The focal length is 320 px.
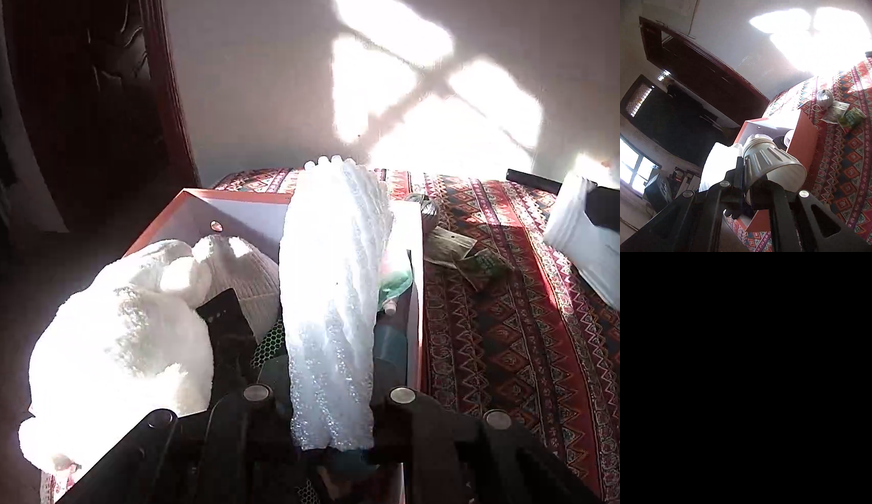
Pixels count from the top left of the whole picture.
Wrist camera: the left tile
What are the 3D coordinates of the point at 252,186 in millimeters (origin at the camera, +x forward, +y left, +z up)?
(669, 127, 142)

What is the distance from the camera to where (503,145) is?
63.9cm

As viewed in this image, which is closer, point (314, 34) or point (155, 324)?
point (155, 324)

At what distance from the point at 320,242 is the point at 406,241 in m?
0.229

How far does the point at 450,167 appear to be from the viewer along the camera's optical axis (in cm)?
71.8

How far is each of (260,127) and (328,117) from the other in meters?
0.180

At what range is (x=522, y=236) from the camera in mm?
468

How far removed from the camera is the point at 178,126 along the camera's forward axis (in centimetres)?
79.8

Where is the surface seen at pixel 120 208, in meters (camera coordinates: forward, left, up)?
(1.563, 1.084, 0.244)

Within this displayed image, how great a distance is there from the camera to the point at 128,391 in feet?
0.456

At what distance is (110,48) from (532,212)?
1.890 m

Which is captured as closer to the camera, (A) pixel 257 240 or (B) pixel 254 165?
(A) pixel 257 240

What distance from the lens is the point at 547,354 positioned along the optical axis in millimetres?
299

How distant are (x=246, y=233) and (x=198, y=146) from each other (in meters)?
0.542

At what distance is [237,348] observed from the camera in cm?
22.7

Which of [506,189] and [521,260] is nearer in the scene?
[521,260]

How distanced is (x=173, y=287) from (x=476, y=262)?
1.284ft

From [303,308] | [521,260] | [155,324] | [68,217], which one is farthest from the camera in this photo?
[68,217]

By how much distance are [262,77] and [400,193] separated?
43.3 cm

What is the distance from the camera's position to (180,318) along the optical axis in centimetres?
17.7

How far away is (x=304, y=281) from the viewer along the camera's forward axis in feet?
0.342

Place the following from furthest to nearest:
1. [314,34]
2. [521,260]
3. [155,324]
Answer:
[314,34] > [521,260] > [155,324]

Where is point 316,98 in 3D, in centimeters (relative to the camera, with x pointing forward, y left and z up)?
(69.0, -1.1, 36.3)
